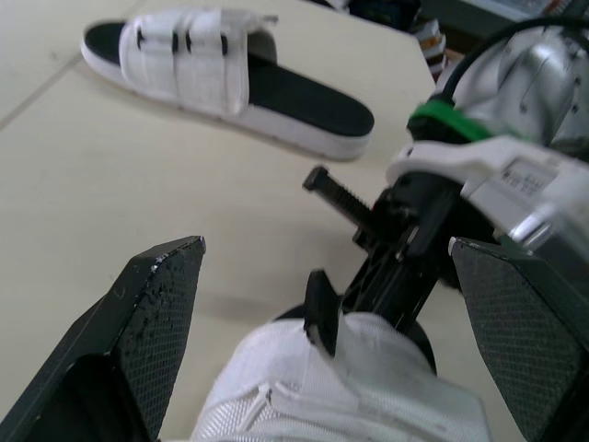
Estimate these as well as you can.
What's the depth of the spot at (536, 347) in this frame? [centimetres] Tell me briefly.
The spot at (536, 347) sits 6.7 centimeters from the camera.
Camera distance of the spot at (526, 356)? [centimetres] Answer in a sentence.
In camera coordinates, the spot at (526, 356) has a depth of 7.0 centimeters.
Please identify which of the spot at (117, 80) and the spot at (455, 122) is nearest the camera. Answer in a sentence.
Comparing the spot at (117, 80) and the spot at (455, 122), the smaller distance from the camera belongs to the spot at (455, 122).
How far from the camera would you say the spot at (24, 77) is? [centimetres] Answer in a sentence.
The spot at (24, 77) lies at roughly 28.2 centimeters from the camera.
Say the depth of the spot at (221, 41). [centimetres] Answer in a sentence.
Looking through the camera, the spot at (221, 41) is about 26.9 centimeters away.
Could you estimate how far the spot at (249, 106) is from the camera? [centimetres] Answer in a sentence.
From where the picture was taken, the spot at (249, 106) is about 29.9 centimeters away.
